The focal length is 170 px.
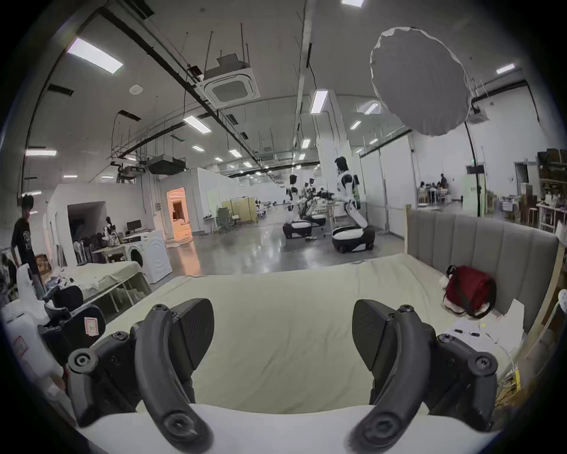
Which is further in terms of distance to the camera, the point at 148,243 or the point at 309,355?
the point at 148,243

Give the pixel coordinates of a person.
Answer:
(25, 242)

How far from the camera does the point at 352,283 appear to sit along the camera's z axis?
87.2 centimetres

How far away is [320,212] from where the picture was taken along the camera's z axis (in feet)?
17.459

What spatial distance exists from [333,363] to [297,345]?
0.507ft

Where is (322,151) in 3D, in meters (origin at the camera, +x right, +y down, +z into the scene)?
(1.418, -2.785, 5.690)

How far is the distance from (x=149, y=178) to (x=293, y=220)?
6982mm

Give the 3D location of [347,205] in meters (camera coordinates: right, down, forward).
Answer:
(1.036, -0.345, 2.569)

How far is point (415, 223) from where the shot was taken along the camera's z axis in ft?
3.102

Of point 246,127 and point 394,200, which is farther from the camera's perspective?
point 246,127

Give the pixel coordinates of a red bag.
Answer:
[466,290]

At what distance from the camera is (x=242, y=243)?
450.1cm

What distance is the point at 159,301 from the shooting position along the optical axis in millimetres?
868

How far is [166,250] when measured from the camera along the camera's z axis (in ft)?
8.542

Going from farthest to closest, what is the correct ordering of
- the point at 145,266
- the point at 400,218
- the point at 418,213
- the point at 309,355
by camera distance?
1. the point at 400,218
2. the point at 145,266
3. the point at 418,213
4. the point at 309,355

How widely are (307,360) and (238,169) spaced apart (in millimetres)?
8799

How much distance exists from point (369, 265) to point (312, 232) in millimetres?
3412

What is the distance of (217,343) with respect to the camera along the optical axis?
54.0cm

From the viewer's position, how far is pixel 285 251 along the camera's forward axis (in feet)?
10.767
